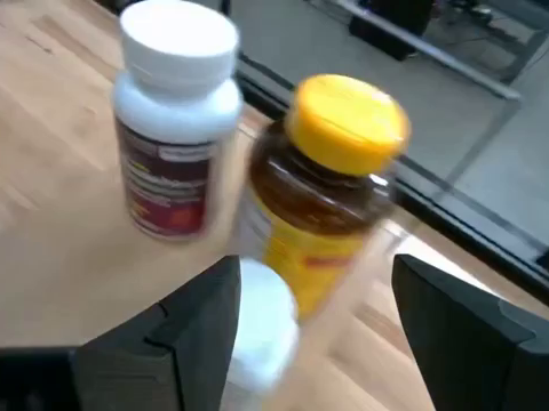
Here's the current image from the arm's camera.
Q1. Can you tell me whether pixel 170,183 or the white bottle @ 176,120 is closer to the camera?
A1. the white bottle @ 176,120

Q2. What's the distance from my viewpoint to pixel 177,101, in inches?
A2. 6.7 in

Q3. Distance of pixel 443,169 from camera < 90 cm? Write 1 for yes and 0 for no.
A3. 0

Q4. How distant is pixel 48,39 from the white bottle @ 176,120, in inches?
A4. 13.9 in

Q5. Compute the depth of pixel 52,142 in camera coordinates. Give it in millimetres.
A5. 327 mm

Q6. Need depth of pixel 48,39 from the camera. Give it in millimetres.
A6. 418 mm

